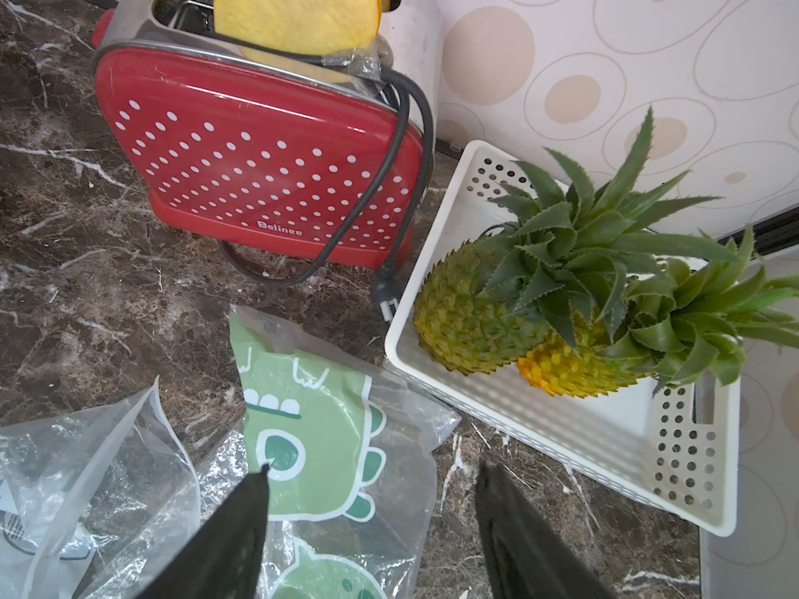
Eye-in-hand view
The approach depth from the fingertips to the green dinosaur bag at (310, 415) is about 13 centimetres.
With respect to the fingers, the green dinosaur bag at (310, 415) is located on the left.
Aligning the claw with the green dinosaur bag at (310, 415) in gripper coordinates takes 5 centimetres left and 10 centimetres down.
